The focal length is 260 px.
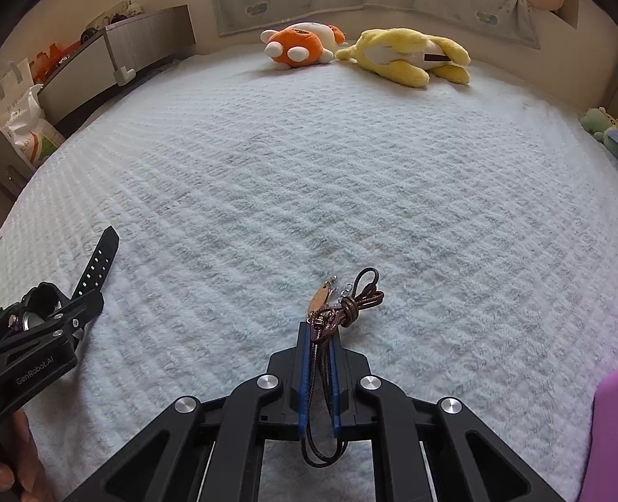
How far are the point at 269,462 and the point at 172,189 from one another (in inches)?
8.75

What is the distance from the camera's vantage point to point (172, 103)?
0.38 meters

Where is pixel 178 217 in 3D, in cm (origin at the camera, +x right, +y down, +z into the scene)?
(-10.4, -2.8, 18.6)

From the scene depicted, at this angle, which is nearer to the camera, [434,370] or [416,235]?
[434,370]

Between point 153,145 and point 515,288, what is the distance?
0.40m

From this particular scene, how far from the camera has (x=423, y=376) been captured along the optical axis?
0.357 ft

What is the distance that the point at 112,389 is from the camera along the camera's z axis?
0.353 ft

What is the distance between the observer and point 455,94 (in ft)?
1.09

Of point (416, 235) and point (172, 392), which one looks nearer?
point (172, 392)

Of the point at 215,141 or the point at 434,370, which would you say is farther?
the point at 215,141

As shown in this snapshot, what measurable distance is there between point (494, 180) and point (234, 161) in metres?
0.24

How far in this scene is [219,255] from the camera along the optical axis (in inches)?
6.34

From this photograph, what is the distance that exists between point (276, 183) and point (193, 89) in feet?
1.31

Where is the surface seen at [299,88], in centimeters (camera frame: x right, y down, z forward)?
(-1.5, -23.7, 32.5)

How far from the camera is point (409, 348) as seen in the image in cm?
11.8

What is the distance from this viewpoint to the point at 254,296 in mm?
142

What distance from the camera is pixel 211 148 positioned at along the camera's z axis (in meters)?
0.24
